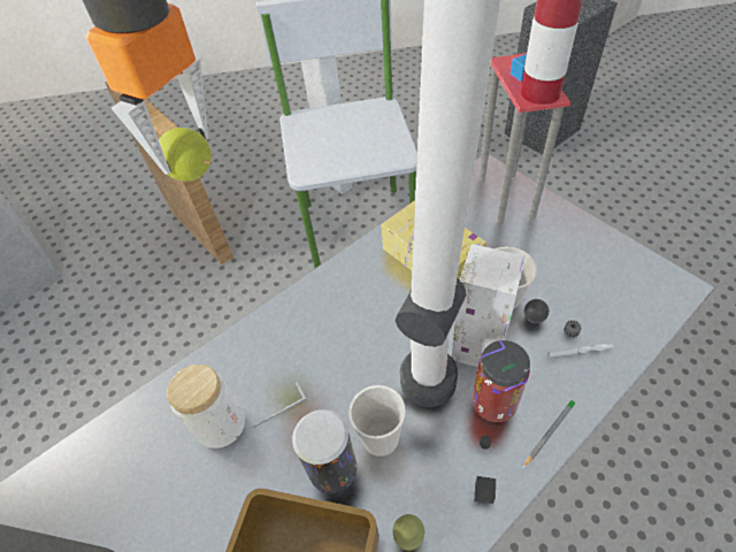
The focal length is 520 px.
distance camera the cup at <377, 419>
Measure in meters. 0.732
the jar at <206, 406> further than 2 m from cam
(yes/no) No
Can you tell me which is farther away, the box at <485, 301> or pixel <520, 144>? pixel <520, 144>
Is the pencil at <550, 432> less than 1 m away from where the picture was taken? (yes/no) Yes
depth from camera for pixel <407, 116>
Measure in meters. 2.632
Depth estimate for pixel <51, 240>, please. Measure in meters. 2.244
